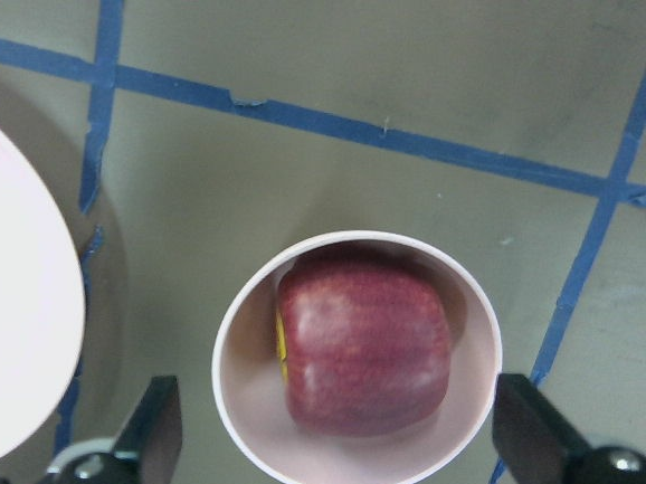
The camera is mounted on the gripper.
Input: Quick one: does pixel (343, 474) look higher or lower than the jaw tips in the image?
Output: lower
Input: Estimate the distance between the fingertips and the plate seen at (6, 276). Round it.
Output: approx 0.17 metres
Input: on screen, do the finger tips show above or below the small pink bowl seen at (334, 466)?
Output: above
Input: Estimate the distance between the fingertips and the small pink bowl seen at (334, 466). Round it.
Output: approx 0.10 metres
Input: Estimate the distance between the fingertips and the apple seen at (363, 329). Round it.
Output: approx 0.05 metres
